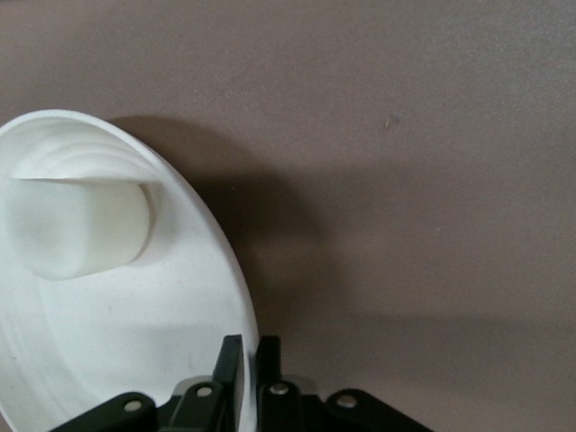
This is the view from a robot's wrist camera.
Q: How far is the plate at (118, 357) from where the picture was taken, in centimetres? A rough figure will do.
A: 21 cm
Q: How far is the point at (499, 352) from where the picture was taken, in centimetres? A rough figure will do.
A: 16 cm
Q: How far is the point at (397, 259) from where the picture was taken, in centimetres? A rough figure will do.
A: 17 cm
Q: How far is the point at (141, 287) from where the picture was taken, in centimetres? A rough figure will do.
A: 20 cm
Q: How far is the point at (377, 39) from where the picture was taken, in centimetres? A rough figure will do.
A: 15 cm
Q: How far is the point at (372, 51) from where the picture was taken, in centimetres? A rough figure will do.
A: 15 cm
